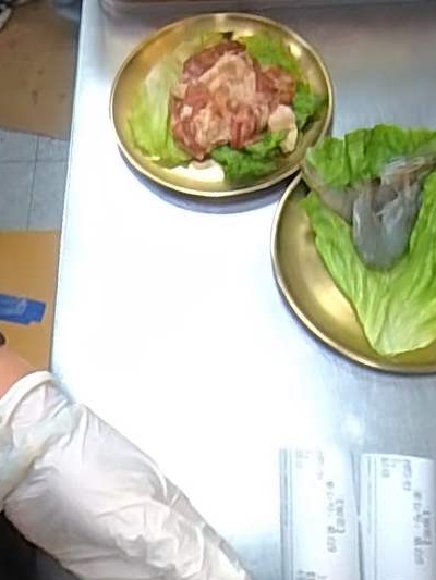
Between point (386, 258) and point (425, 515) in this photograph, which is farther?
point (386, 258)

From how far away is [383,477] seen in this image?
0.384 metres

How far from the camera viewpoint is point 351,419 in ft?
1.353

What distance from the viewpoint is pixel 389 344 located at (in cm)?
41.3

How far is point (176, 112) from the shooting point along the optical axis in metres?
0.471

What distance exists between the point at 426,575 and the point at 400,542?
21 millimetres

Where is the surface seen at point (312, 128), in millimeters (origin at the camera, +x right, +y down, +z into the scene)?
(68, -120, 468)

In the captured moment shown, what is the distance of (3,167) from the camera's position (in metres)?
1.370

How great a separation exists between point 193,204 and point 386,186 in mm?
134

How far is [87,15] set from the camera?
0.533m

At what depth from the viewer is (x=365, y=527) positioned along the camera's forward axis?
38.3 centimetres

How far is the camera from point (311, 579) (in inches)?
14.44

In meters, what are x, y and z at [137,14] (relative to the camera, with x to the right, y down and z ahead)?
(-0.069, -0.237, 0.527)

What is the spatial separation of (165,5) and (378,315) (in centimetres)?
30.3

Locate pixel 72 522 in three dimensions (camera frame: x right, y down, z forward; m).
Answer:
(-0.067, 0.106, 0.291)

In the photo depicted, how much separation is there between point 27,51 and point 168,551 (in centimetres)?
142.4

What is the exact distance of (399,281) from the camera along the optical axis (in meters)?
0.432

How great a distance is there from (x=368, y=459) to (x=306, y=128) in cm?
23.4

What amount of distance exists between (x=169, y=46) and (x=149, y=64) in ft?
0.072
